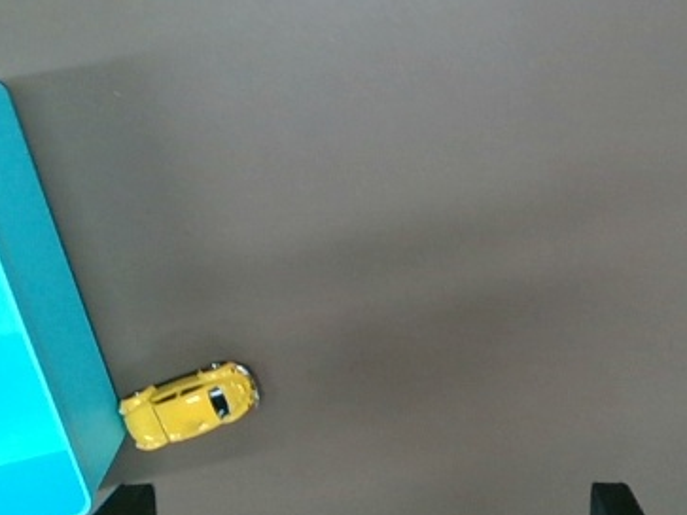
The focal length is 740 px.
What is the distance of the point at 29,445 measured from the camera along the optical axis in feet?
2.13

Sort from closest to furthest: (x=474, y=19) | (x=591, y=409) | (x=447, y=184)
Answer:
(x=474, y=19)
(x=447, y=184)
(x=591, y=409)

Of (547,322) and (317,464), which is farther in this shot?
(317,464)

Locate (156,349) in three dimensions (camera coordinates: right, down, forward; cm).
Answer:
(-15.0, 7.3, 61.7)

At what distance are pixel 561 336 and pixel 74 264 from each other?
39.2 centimetres

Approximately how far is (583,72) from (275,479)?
419 mm

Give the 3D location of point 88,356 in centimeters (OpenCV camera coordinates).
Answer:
(-19.7, 7.6, 59.7)

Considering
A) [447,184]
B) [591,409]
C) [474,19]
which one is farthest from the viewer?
[591,409]

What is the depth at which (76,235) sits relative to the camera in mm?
594

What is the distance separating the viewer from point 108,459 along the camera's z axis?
59.1 centimetres

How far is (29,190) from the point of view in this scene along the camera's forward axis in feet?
1.85

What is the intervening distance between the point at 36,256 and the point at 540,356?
1.283ft

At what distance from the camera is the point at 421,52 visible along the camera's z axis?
0.53 metres

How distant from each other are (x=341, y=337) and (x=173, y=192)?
0.17 metres

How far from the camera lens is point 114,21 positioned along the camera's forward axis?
54.6 centimetres

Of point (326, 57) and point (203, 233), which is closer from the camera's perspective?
point (326, 57)

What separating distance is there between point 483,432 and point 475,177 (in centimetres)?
21.8

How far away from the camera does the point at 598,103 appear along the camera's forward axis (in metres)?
0.53

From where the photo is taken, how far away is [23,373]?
2.067 feet

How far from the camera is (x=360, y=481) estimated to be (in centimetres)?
63.7

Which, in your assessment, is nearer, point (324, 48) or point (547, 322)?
point (324, 48)

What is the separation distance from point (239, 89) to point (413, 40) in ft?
0.44

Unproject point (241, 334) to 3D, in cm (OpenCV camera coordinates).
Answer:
(-8.1, 6.1, 60.8)
